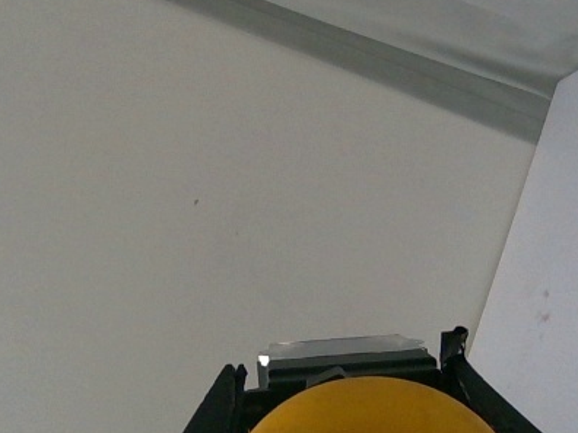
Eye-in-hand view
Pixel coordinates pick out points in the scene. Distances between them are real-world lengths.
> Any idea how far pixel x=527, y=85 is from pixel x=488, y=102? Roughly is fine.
~6 centimetres
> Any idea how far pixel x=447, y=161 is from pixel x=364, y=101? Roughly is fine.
~15 centimetres
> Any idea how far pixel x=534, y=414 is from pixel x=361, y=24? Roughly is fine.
~54 centimetres
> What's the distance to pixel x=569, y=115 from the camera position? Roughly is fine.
~78 centimetres
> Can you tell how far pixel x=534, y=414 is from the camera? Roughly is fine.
~62 centimetres
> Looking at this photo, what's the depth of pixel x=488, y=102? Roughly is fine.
~86 centimetres
